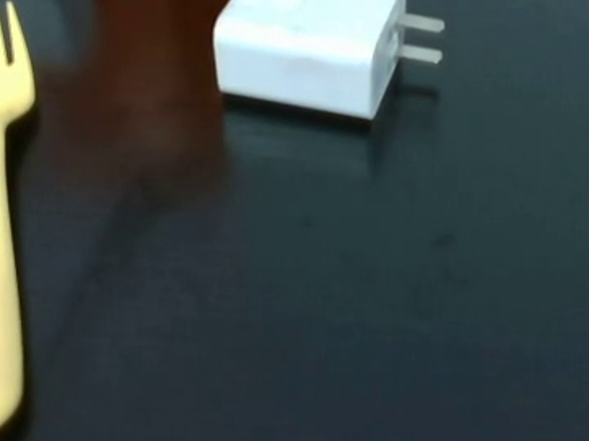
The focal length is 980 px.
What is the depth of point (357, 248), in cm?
28.6
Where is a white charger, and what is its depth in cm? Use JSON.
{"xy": [305, 38], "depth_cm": 31.8}
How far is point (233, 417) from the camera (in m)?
0.241
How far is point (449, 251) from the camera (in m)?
0.287
